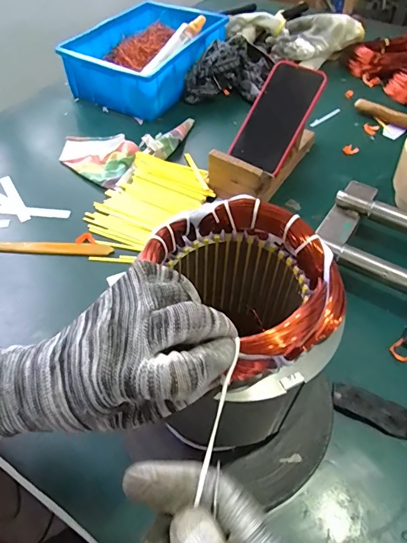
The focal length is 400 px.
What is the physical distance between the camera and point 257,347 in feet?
0.753

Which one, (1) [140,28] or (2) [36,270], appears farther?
(1) [140,28]

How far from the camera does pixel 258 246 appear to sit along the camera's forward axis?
0.322 metres

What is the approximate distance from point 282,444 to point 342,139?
51.3cm

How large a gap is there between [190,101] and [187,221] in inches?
20.10

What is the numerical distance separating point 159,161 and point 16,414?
0.445 meters

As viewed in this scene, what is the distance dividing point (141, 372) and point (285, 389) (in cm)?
10.0

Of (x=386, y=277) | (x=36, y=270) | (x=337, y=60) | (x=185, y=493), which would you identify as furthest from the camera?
(x=337, y=60)

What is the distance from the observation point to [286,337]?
23.3cm

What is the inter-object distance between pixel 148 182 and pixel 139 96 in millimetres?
191

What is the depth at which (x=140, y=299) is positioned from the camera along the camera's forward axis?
0.731 ft

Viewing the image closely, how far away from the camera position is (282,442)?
351mm

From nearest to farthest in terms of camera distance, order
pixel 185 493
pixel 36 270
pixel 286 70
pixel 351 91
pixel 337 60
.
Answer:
pixel 185 493 < pixel 36 270 < pixel 286 70 < pixel 351 91 < pixel 337 60

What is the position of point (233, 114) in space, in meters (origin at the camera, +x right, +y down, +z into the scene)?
(0.055, -0.286, 0.734)

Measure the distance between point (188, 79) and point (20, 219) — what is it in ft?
1.295

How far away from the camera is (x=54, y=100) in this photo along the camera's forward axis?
28.92 inches

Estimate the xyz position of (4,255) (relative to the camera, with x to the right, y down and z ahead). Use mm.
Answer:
(-248, -20, 498)

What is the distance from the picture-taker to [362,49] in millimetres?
803

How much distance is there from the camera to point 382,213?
49.0cm

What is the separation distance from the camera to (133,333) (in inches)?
8.29

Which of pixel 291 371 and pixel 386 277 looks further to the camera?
pixel 386 277

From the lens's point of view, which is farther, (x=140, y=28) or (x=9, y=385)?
(x=140, y=28)

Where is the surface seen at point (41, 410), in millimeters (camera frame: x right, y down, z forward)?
(-93, 80, 230)
